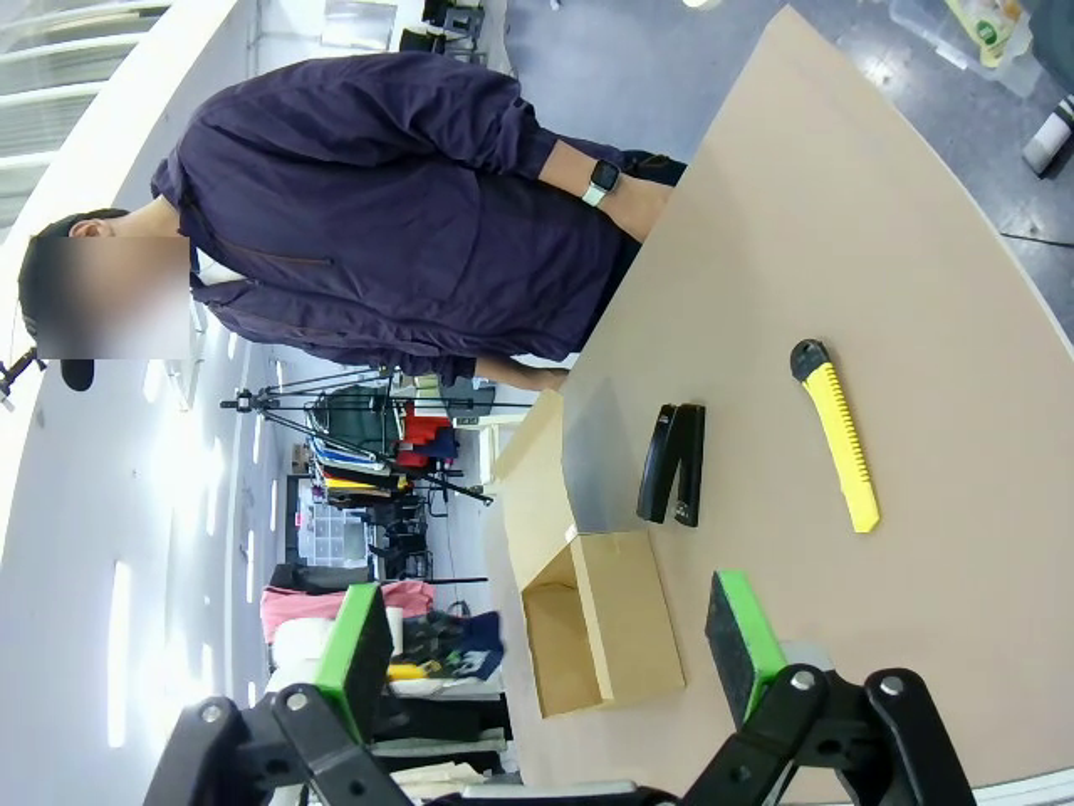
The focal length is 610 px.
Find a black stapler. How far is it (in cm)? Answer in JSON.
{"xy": [677, 449], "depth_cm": 55.8}
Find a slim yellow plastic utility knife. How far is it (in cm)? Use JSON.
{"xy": [811, 361], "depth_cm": 41.2}
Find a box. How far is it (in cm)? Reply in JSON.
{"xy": [598, 625], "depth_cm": 58.8}
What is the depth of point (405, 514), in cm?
579.5
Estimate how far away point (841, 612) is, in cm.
39.0
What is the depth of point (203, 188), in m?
0.649
